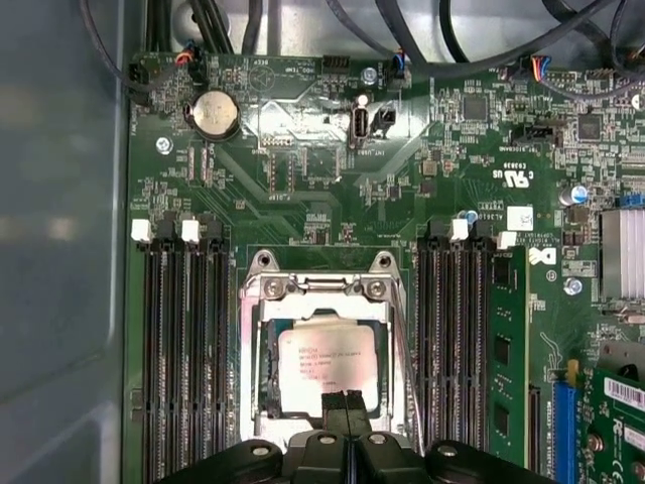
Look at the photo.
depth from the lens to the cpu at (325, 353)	177 millimeters
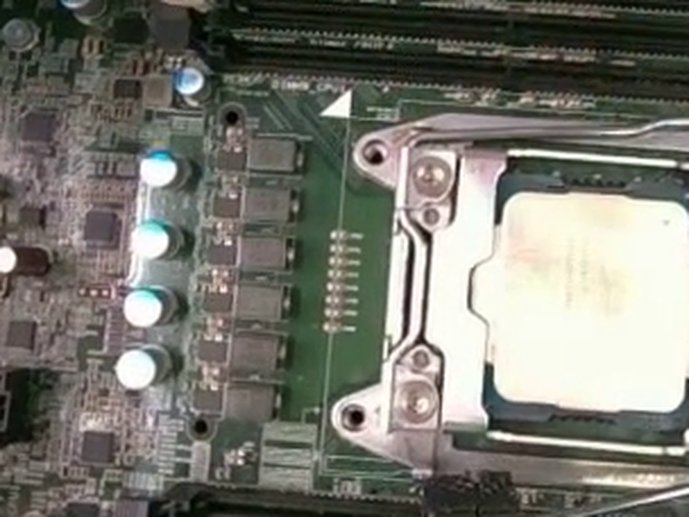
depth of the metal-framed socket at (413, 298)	187 millimeters
